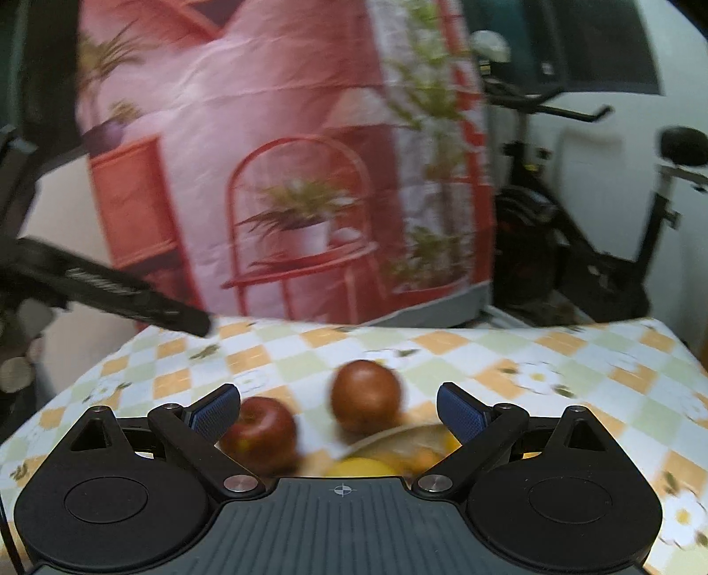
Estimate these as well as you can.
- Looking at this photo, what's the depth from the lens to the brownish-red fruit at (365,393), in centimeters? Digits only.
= 25.4
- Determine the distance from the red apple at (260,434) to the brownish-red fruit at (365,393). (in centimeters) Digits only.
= 8.7
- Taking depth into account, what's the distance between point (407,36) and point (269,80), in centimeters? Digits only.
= 48.0
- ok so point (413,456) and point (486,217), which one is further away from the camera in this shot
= point (486,217)
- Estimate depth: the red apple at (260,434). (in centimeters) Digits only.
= 22.3
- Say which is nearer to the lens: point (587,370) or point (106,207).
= point (587,370)
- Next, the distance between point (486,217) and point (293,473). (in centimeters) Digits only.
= 112.6
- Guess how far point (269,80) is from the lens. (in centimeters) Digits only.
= 69.0
